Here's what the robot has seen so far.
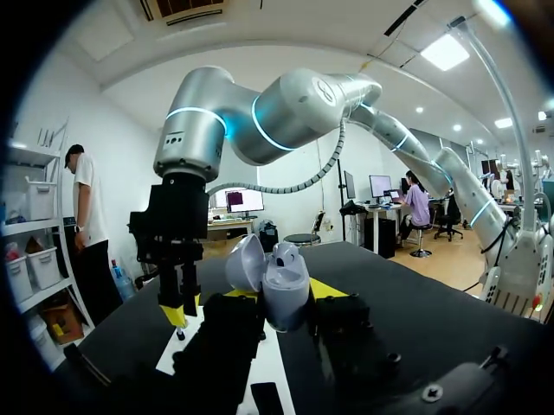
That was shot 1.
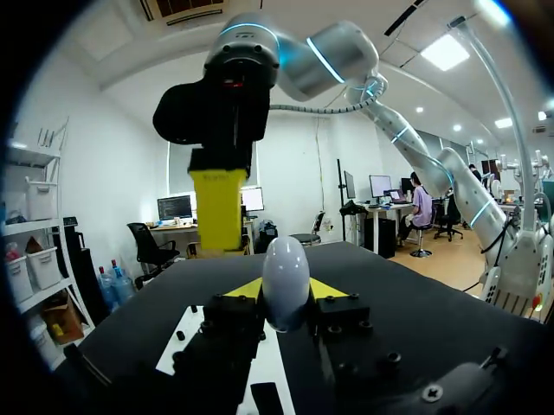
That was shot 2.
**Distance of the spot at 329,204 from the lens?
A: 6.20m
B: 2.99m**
B

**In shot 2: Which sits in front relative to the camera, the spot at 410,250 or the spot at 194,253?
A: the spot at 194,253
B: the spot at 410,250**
A

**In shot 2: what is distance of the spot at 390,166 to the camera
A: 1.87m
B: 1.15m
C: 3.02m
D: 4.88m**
C

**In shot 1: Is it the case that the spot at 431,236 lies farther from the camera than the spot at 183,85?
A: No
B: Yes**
B

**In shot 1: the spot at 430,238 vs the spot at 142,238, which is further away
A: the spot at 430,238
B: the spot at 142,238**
A

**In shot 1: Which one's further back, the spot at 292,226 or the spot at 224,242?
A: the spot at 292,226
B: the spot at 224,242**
A

